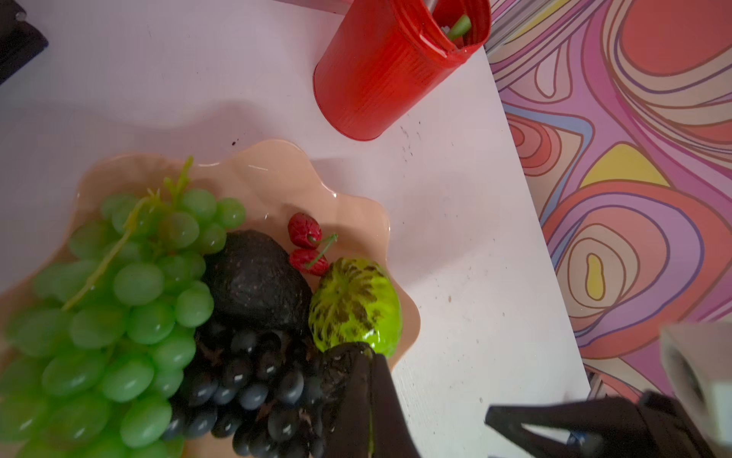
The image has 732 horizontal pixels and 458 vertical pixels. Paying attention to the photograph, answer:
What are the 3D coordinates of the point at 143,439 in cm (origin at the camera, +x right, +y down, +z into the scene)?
(-10.2, 9.1, 11.7)

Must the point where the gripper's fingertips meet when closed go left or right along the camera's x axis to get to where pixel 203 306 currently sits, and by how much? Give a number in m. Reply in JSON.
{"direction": "left", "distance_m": 0.085}

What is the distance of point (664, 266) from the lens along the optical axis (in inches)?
17.52

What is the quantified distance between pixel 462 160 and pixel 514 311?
251mm

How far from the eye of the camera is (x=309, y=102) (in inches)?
11.22

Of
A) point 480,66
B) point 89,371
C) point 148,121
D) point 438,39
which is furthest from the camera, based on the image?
point 480,66

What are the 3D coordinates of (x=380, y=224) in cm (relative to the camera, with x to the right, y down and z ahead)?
(1.2, 0.0, 22.9)

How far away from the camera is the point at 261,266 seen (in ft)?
0.57

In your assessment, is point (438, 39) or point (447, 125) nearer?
point (438, 39)

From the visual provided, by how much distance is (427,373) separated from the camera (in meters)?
0.31

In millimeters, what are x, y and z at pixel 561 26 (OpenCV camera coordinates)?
(360, -344, 475)

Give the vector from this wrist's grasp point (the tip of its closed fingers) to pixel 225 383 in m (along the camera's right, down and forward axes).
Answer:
(-0.080, 0.033, 0.051)

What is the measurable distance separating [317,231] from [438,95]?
0.33 m

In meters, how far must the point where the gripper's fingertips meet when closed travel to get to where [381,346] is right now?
0.08

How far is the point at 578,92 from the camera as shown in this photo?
47.8cm

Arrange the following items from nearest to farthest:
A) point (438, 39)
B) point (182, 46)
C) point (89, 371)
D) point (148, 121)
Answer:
point (89, 371)
point (438, 39)
point (148, 121)
point (182, 46)

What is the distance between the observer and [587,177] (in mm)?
498

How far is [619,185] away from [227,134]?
63.0cm

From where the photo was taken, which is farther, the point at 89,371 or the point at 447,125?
the point at 447,125

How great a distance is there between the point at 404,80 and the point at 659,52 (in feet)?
1.55

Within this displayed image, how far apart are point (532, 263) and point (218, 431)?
0.53 meters

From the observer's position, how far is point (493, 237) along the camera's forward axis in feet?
1.42

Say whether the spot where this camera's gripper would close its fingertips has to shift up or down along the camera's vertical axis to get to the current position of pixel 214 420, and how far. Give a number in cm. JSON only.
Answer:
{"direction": "down", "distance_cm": 5.8}

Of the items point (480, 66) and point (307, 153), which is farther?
point (480, 66)

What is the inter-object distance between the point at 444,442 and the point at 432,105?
43.0 cm

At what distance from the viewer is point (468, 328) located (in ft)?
1.19

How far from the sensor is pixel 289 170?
196mm
